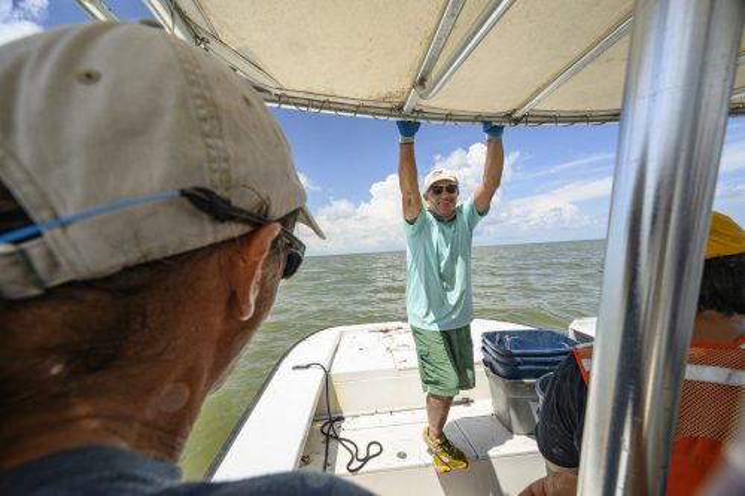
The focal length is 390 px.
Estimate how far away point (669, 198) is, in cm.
55.7
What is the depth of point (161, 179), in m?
0.633
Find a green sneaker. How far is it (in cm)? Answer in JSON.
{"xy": [444, 453], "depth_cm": 192.3}
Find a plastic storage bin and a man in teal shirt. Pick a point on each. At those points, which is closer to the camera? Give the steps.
Plastic storage bin: pixel (528, 343), depth ≈ 232.4 cm
Man in teal shirt: pixel (441, 279), depth ≈ 200.2 cm
Comparison: 200.2 < 232.4
Closer: man in teal shirt
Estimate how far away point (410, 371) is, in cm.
240.5
